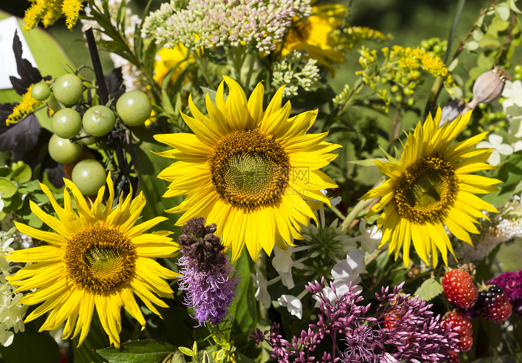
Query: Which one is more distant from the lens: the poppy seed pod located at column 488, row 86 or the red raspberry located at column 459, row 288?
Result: poppy seed pod
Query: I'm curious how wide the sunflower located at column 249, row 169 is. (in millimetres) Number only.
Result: 93
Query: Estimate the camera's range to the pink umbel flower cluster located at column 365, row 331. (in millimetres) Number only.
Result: 335
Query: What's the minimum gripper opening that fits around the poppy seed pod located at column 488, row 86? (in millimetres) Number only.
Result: 18
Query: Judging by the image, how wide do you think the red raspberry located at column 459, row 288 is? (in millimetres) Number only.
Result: 18
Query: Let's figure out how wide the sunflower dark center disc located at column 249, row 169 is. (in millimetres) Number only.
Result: 46
